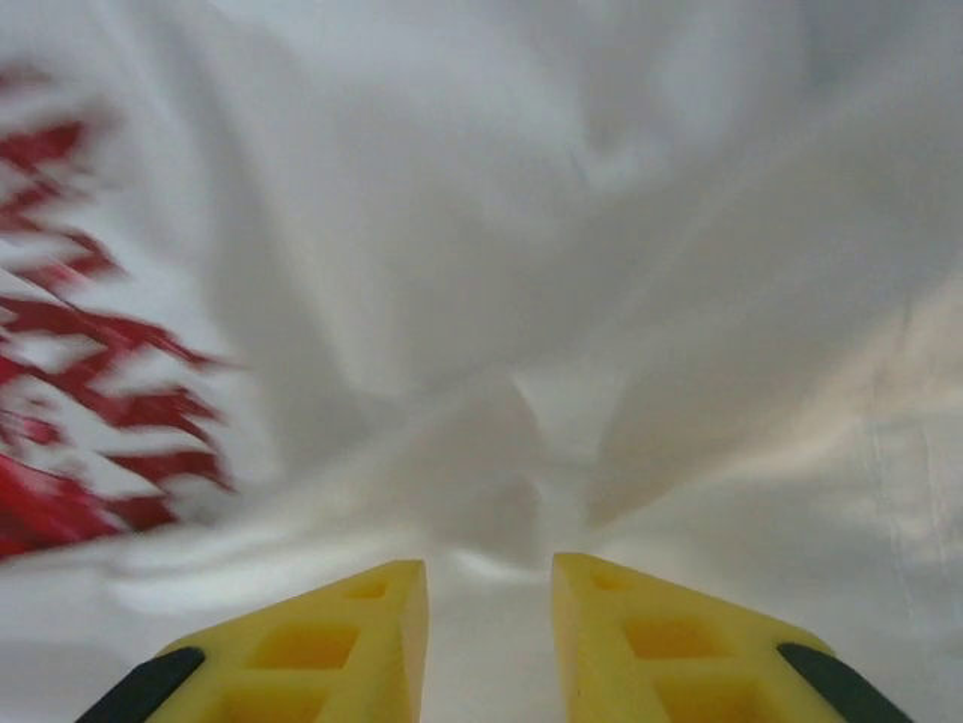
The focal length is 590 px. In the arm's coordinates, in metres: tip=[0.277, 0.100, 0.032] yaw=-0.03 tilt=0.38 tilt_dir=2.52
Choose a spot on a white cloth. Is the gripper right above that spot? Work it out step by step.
White cloth: pixel (569, 274)
Where the gripper would land: (526, 517)
Error right in the picture: about 0.008 m
Error up in the picture: about 0.046 m
Picture right, in the arm's axes = (cos(yaw), sin(yaw)) = (cos(-0.03), sin(-0.03)) = (1.000, -0.030)
Picture up, in the arm's axes = (-sin(yaw), cos(yaw)) = (0.030, 1.000)
Move = error right * picture right + error up * picture up = 0.008 * (1.000, -0.030) + 0.046 * (0.030, 1.000) = (0.009, 0.046) m
Target = tip + move = (0.277, 0.100) + (0.009, 0.046) = (0.286, 0.146) m
Distance to move = sqrt(0.009^2 + 0.046^2) = 0.047 m
Lined up (within 0.02 m)? 0.047 >= 0.02, so no
